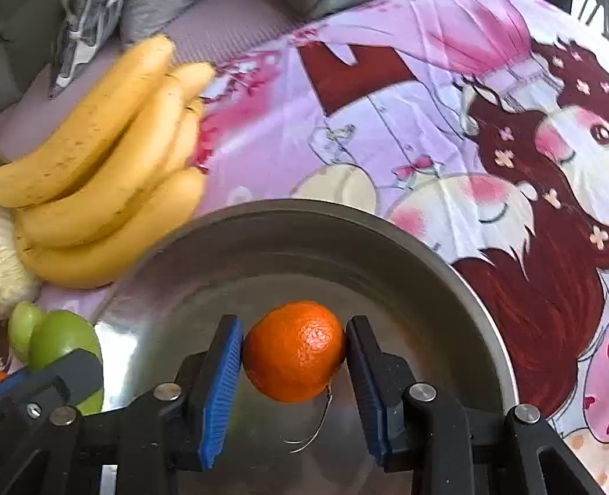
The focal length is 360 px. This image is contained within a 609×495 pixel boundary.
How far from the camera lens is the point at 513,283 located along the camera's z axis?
161mm

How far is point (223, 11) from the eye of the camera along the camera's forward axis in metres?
0.40

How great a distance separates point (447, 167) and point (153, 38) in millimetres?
209

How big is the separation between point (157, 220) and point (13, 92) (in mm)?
1017

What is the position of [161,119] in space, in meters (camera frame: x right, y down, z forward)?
(-0.096, -0.086, 0.217)

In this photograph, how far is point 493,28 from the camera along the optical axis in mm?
244

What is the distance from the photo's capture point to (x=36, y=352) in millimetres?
115

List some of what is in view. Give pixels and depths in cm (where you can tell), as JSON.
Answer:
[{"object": "bowl", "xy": [469, 286]}, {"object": "orange tangerine", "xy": [295, 350], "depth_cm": 10.9}, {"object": "mango", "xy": [62, 339], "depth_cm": 11.9}, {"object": "pink cartoon bedspread", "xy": [458, 82], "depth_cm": 23.1}]

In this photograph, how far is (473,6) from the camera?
0.867 ft

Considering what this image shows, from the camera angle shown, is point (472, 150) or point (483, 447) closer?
point (483, 447)

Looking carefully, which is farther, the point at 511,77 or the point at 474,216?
the point at 511,77

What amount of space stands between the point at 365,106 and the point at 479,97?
8.6 centimetres

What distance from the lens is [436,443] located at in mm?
64

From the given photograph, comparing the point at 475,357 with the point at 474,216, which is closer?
the point at 475,357

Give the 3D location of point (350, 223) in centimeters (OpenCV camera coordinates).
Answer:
(2.3, -1.1, 17.3)

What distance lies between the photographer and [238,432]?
0.562ft

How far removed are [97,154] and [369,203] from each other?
18.3 centimetres

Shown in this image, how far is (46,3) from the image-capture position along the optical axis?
23.78 inches
